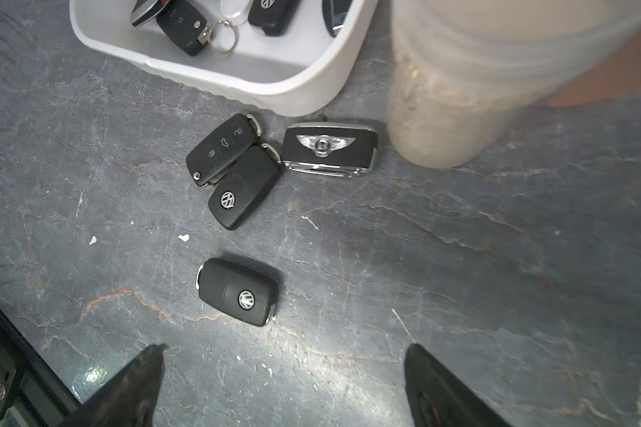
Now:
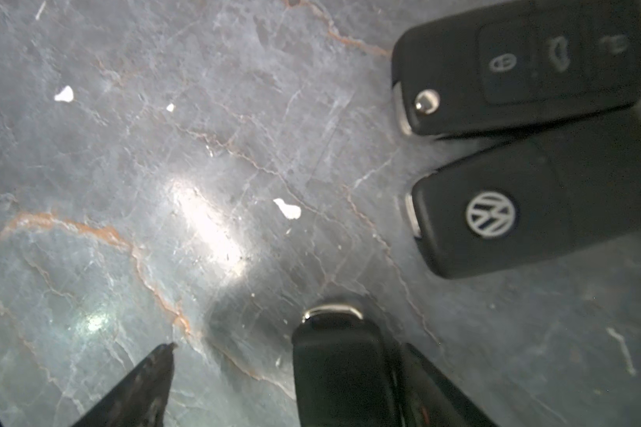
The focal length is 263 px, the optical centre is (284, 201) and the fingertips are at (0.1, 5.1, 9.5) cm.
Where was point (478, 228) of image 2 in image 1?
[226, 206]
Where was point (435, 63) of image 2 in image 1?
[194, 161]
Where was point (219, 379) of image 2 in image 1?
[184, 330]
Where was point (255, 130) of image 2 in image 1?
[163, 213]
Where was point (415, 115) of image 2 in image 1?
[196, 181]
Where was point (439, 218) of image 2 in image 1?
[215, 210]
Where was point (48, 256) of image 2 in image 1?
[101, 317]
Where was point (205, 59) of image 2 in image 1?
[138, 197]
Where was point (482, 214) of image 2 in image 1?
[225, 201]
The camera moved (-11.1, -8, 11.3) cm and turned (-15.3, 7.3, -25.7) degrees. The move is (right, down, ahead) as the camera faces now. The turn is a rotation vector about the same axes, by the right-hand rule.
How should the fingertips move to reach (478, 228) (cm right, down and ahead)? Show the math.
Same point in image 1: (226, 206)
Lens distortion: small
Corrected for the turn = (226, 206) rotated by (15.3, -7.3, 25.7) degrees = (207, 99)
Parallax in x = 207 − 478 = -271 px
Pixels from centre = 207 − 284 = -77 px
Depth = (focal length × move right − pixels from centre × move ahead) ÷ parallax = (263 × (-11.1) − (-77) × 11.3) ÷ (-271) = (-2919.3 − (-870.1)) ÷ (-271) = -2049.2 ÷ (-271) = 7.6 cm
Right of the camera = (x − centre x) × depth ÷ focal length = (478 − 284) × 7.6 ÷ 263 = 5.6 cm
Down from the camera = (y − centre y) × depth ÷ focal length = (228 − 201) × 7.6 ÷ 263 = 0.8 cm
From the fingertips = (right, down, depth) − fingertips = (5.6, 0.8, 7.6) − (0.1, 5.1, 9.5) = (5.5, -4.3, -1.9) cm
Is that point where the fingertips would close? no
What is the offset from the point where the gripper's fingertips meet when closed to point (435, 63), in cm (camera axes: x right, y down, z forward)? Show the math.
Same point in image 1: (194, 161)
Lens distortion: small
Corrected for the turn = (194, 161) rotated by (15.3, -7.3, 25.7) degrees = (192, 32)
Parallax in x = 192 − 435 = -243 px
Pixels from centre = 192 − 284 = -92 px
Depth = (focal length × move right − pixels from centre × move ahead) ÷ parallax = (263 × (-11.1) − (-92) × 11.3) ÷ (-243) = (-2919.3 − (-1039.6)) ÷ (-243) = -1879.7 ÷ (-243) = 7.7 cm
Right of the camera ≈ 4.5 cm
Down from the camera ≈ -3.8 cm
From the fingertips = (right, down, depth) − fingertips = (4.5, -3.8, 7.7) − (0.1, 5.1, 9.5) = (4.4, -8.9, -1.8) cm
Is that point where the fingertips would close? no
